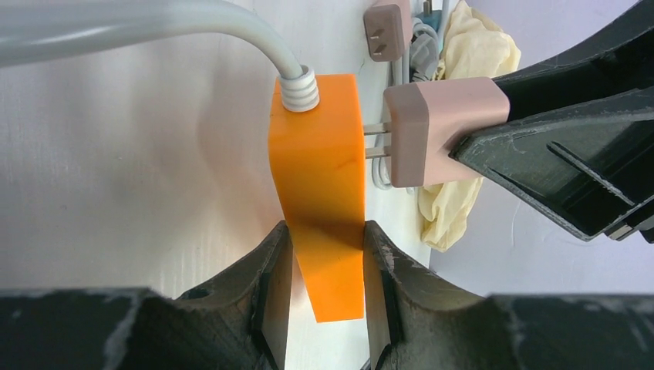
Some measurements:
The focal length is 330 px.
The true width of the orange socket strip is 2.9 cm.
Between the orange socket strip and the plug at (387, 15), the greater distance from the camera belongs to the plug.
